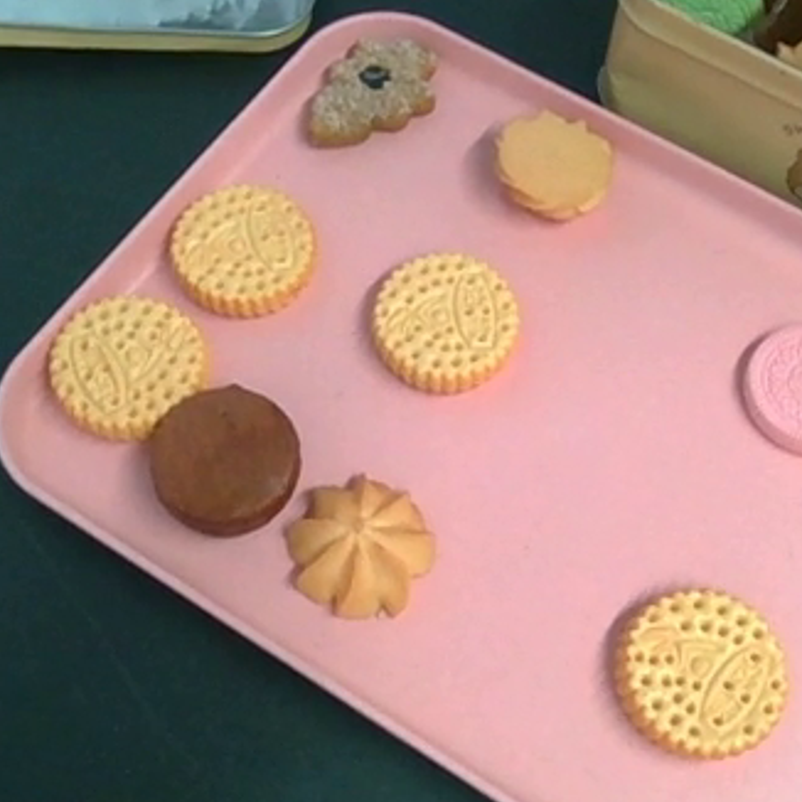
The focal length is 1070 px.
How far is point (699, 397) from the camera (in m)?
0.343
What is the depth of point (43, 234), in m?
0.361
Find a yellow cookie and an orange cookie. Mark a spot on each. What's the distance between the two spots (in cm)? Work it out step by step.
Yellow cookie: pixel (129, 345), depth ≈ 33.2 cm
Orange cookie: pixel (549, 148), depth ≈ 36.3 cm
Offset in the image plane ≈ 15.1 cm
Depth offset = 36.3 - 33.2 = 3.1 cm
Distance = √(offset in the image plane² + depth offset²) = √(15.1² + 3.1²) = 15.4 cm
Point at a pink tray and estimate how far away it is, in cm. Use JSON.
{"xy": [608, 493], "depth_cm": 33.0}
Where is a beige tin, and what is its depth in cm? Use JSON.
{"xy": [702, 82], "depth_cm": 35.2}
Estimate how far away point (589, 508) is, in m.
0.327
